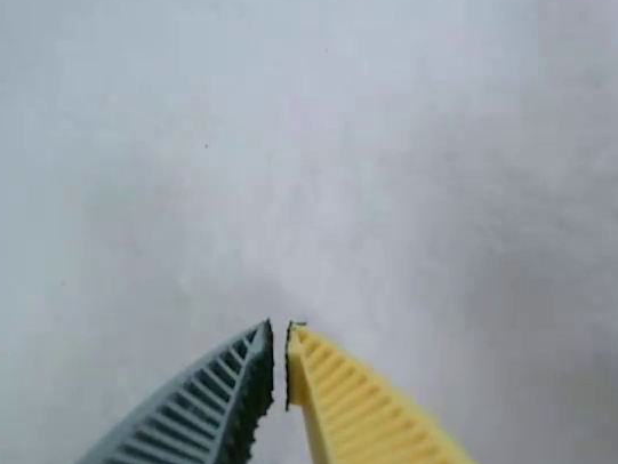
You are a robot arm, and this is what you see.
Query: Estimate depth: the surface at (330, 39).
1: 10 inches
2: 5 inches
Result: 1
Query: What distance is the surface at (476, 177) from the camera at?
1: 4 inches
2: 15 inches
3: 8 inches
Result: 3
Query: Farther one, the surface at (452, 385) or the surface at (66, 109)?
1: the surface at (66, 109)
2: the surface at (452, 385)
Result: 1
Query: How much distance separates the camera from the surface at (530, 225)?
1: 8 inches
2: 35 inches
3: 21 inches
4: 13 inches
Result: 1
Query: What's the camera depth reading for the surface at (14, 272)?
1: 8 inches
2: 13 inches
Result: 1
